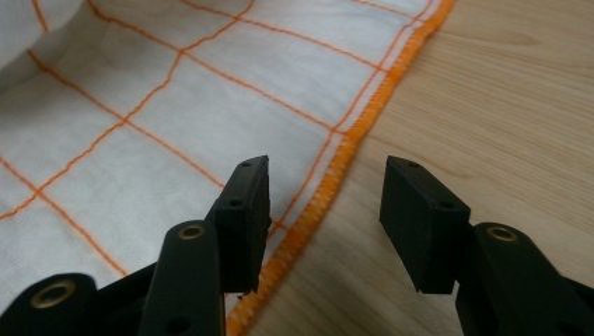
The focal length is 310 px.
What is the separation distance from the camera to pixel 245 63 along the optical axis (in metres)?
0.157

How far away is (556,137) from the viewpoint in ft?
0.410

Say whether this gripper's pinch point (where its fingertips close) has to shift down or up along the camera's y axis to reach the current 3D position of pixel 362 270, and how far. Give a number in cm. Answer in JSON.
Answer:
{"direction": "down", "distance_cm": 2.8}

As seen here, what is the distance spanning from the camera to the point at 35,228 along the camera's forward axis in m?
0.118

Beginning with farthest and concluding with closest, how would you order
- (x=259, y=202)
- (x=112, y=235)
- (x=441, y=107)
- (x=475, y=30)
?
(x=475, y=30)
(x=441, y=107)
(x=112, y=235)
(x=259, y=202)

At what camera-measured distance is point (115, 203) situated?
122mm

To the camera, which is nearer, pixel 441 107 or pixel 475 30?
pixel 441 107

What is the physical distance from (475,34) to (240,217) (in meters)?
0.162

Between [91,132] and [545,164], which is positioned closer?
[545,164]

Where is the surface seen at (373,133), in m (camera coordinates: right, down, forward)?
(0.033, -0.015, 0.131)

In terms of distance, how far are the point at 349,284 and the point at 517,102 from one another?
0.365 ft

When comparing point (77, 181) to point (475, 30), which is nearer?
point (77, 181)

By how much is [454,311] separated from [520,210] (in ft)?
0.152

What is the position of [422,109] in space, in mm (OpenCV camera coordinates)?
(56, -26, 136)

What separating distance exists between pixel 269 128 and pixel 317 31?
0.228 feet

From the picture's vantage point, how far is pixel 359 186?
11.8cm

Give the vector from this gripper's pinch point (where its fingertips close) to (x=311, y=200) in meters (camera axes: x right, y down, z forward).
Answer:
(-0.003, 0.006, 0.004)

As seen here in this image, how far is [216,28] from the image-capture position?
6.82 inches

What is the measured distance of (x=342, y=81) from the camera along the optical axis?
14.7cm

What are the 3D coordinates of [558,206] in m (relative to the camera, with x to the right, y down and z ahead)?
(0.096, 0.014, 0.110)

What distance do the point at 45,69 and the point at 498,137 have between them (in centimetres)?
22.7

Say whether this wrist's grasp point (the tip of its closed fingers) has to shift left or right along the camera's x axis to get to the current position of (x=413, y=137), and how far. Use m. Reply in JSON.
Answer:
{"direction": "right", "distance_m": 0.041}

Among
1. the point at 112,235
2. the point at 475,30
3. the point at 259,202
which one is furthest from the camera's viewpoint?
the point at 475,30

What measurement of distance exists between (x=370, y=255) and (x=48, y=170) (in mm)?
139

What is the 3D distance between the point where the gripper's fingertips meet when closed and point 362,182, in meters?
0.018

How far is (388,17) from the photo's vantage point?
17.0 centimetres

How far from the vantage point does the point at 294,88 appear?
0.146m
